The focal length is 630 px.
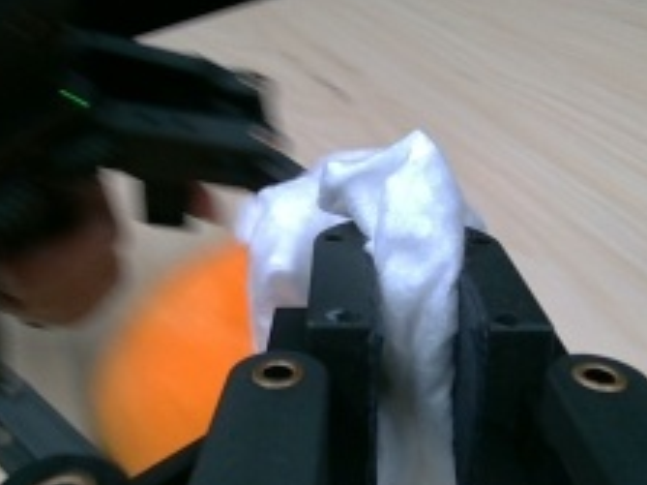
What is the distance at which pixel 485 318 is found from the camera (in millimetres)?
73

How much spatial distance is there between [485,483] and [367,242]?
0.036 meters

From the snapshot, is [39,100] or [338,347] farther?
[39,100]

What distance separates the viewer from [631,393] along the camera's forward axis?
6.3 cm

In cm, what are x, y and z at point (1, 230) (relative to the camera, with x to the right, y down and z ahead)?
(-7.8, -0.3, 15.5)

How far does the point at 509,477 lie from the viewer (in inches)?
3.02

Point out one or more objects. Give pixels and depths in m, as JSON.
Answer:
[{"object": "bunched white wipe", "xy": [378, 187], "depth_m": 0.092}]

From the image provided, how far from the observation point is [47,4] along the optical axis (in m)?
0.147

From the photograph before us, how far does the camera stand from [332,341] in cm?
7.2

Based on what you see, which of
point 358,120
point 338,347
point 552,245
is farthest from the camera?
point 358,120

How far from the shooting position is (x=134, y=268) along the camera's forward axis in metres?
0.313

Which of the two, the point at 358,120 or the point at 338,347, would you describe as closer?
the point at 338,347

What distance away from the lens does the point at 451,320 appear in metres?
0.085

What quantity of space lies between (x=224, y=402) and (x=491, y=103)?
0.360 metres

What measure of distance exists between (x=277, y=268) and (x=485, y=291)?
0.038 meters

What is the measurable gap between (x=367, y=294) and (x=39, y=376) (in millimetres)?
234

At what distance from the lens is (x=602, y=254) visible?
0.285m

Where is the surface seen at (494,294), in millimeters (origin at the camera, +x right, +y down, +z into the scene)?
(21, 6, 77)
